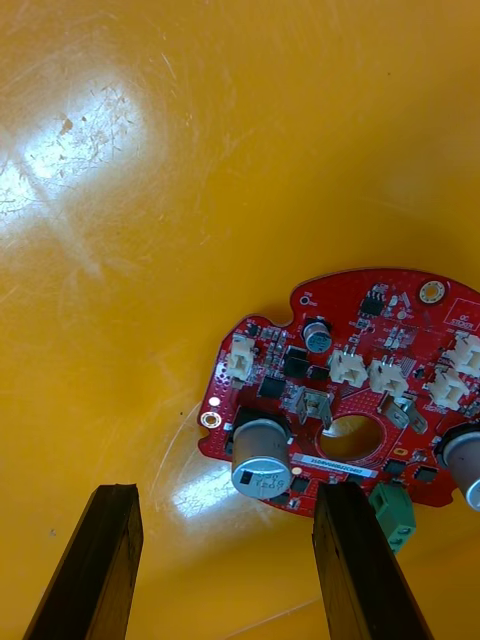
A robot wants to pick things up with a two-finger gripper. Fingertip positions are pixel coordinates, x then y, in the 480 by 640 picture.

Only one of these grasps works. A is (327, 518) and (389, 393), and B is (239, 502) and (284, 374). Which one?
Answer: B

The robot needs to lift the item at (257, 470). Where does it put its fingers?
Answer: [[194, 446], [326, 443]]

